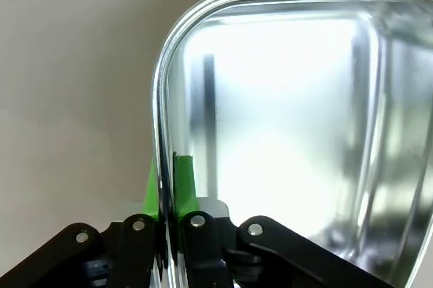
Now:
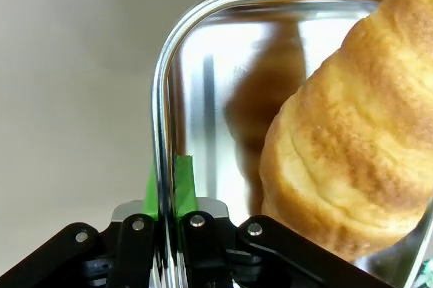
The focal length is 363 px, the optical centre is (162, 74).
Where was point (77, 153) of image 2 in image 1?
hidden
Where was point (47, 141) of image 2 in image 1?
hidden
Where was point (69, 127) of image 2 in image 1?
hidden
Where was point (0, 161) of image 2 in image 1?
out of view
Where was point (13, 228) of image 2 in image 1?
out of view
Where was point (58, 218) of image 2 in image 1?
out of view
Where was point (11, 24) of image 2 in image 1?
out of view
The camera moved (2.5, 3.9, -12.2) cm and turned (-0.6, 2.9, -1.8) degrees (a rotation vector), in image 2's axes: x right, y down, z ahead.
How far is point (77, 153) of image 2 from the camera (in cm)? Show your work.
Match in image 1: hidden, so can't triangulate
Estimated depth ≈ 30.6 cm
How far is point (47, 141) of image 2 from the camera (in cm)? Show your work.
Match in image 1: hidden, so can't triangulate
Estimated depth ≈ 30.1 cm
